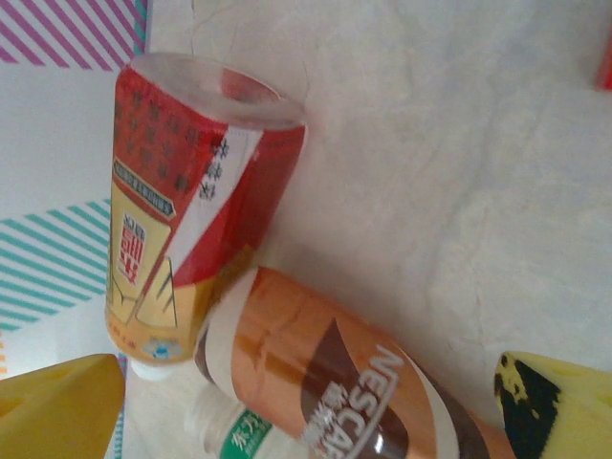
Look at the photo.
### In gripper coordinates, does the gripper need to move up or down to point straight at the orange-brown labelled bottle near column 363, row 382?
You'd move down.

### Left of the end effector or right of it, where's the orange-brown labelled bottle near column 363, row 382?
Should be right.

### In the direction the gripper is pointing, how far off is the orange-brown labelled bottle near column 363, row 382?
3.3 cm forward.

